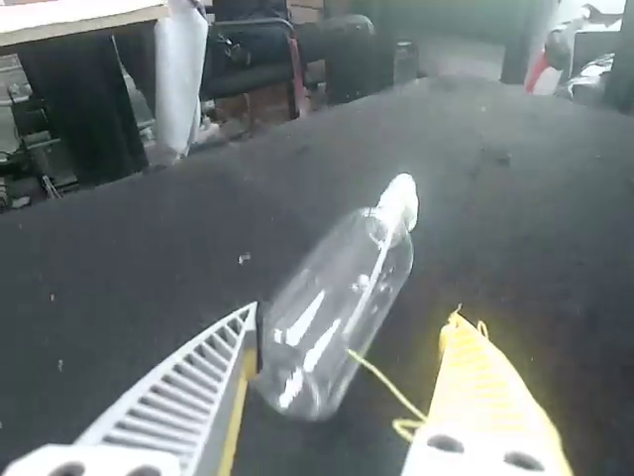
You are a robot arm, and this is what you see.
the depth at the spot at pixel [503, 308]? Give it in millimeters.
224 millimeters from the camera.
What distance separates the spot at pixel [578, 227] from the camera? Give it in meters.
0.272 meters or so.
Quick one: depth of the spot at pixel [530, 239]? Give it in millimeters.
Somewhere near 266 millimeters.
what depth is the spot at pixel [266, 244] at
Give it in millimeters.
Estimated at 279 millimeters.
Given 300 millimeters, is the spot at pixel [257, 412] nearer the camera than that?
yes
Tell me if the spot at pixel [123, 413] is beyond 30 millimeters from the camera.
yes
